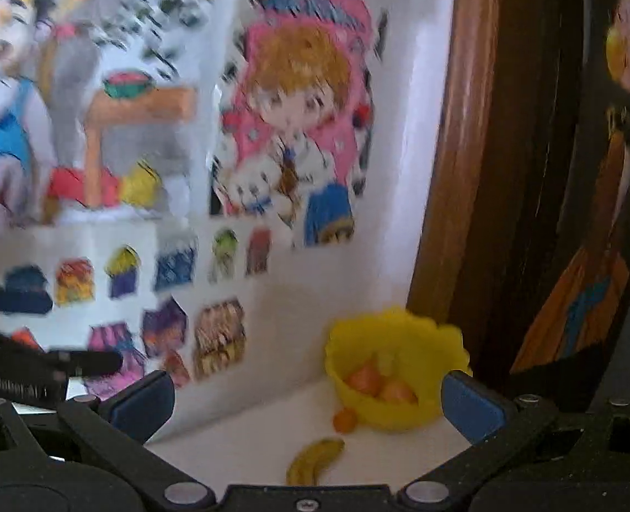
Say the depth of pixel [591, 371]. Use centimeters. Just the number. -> 118.6
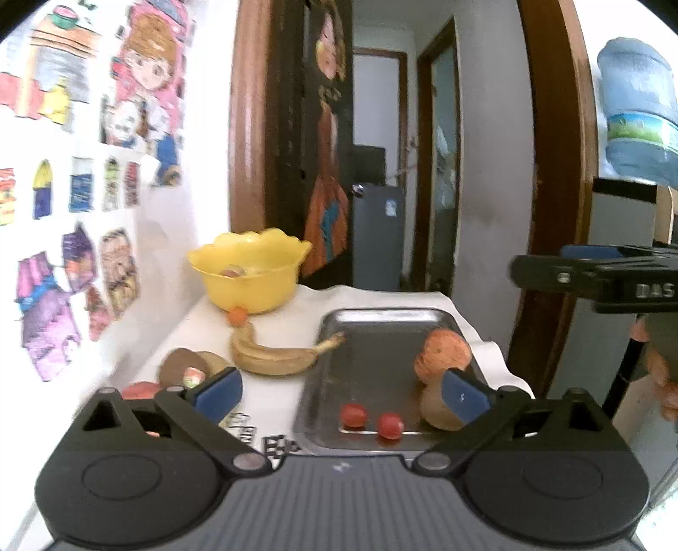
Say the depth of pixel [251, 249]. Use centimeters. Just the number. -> 62.2
